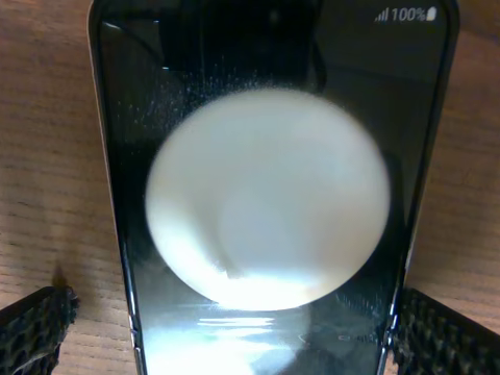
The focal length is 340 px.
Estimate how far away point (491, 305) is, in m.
0.096
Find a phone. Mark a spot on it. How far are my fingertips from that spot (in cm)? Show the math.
Where the fingertips would meet: pixel (226, 307), depth ≈ 9.5 cm
Phone: pixel (269, 209), depth ≈ 8.0 cm
Forward = object depth − fingertip depth = 8.0 − 9.5 = -1.5 cm
Right of the fingertips ≈ 1.0 cm
Down from the fingertips ≈ -2.9 cm
Straight-line distance = √(forward² + right² + down²) = √((-1.5)² + 1.0² + (-2.9)²) = 3.4 cm
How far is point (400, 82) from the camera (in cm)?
7.3
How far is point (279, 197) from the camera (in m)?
0.079
